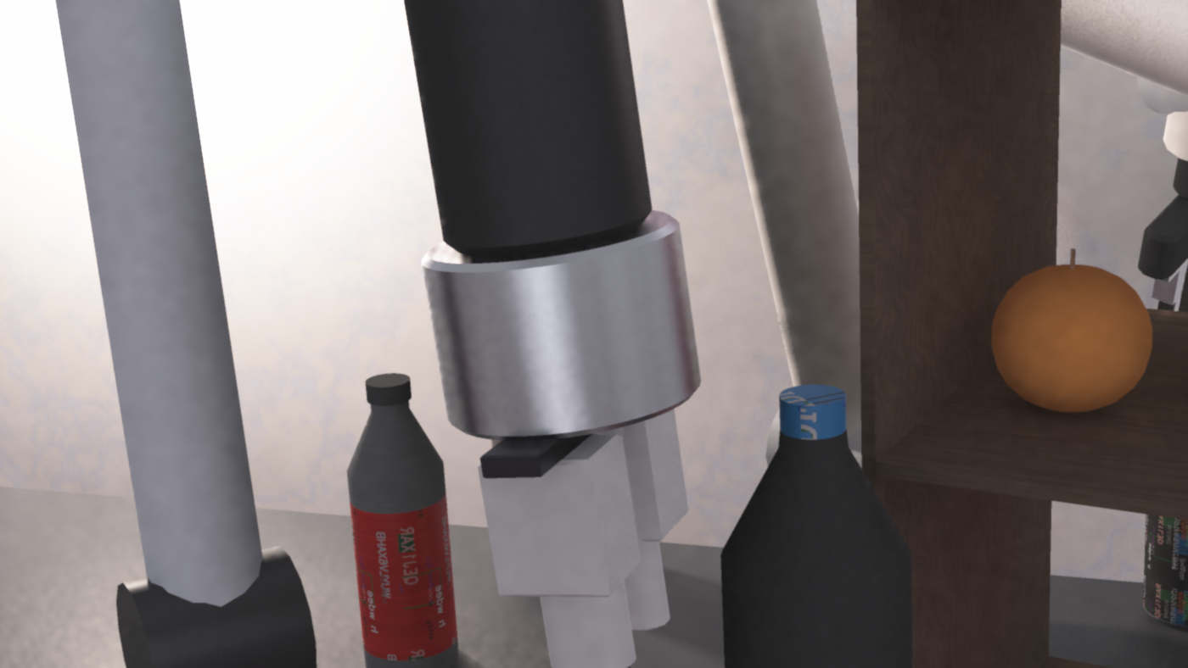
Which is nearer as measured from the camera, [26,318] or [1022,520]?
[1022,520]

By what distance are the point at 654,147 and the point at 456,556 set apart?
17.66 inches

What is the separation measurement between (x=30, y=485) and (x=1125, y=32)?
1.302m

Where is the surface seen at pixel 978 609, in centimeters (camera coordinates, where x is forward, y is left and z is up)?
(109.8, -22.5, -16.1)

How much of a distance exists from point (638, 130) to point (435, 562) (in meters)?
0.822

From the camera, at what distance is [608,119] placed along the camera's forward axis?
1.520 feet

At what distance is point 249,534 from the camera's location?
0.932 metres

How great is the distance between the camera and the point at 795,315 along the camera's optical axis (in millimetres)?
1242

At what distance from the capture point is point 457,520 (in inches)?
74.52

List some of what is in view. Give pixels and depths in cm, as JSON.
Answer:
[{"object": "bottle", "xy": [401, 536], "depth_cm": 124.7}]

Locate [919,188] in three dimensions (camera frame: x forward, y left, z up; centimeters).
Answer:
(93.8, -16.3, 7.3)

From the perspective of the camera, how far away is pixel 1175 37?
1310mm

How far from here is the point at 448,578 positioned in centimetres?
127.9

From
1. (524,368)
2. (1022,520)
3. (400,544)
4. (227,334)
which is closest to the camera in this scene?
(524,368)

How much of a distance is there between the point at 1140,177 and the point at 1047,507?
0.474 m

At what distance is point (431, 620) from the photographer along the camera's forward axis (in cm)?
127.0

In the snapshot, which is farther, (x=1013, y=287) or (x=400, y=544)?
(x=400, y=544)

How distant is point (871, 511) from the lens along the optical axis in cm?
84.4
